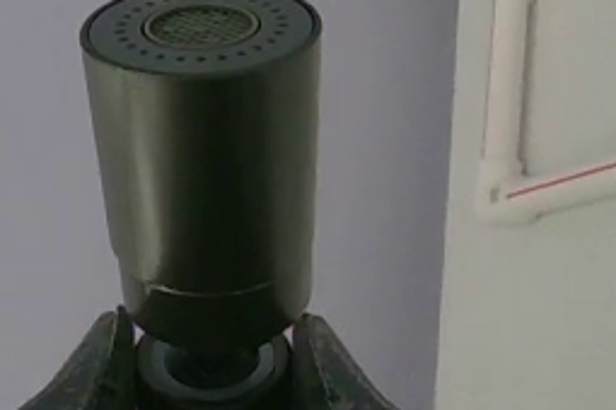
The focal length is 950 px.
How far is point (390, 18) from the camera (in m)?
0.880
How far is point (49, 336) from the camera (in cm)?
73.7
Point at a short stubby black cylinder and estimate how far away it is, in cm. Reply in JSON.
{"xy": [206, 66], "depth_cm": 10.0}
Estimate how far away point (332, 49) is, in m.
0.856
